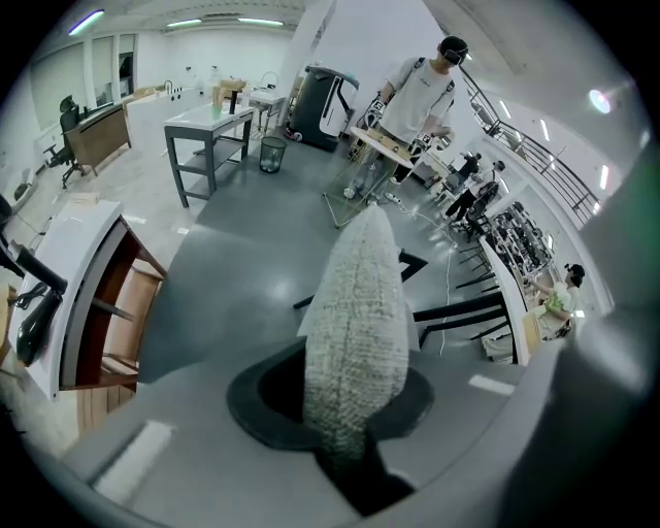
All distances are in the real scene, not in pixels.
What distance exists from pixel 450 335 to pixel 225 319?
5.933 feet

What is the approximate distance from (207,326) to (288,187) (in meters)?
1.201

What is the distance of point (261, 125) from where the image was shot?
1.678 metres

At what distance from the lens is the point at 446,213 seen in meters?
2.800

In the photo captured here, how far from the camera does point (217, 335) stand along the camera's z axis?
0.588m

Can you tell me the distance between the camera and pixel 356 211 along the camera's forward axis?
146.1cm

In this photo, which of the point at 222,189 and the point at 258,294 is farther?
the point at 222,189

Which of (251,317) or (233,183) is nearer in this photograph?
(251,317)

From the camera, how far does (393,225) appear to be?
1.677 m

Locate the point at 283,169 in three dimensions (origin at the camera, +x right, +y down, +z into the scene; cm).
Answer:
(-43.9, -92.1, 139.5)

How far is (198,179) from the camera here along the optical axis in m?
1.075

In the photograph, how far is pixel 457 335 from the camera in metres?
1.231

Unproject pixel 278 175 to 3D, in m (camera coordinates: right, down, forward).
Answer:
(-0.450, -0.804, 1.315)

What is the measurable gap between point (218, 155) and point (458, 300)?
9.343 ft

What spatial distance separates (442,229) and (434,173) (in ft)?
6.974

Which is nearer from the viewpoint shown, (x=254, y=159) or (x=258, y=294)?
(x=258, y=294)

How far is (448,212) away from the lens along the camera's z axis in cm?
277.0

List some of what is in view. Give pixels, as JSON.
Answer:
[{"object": "backrest", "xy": [355, 320]}]
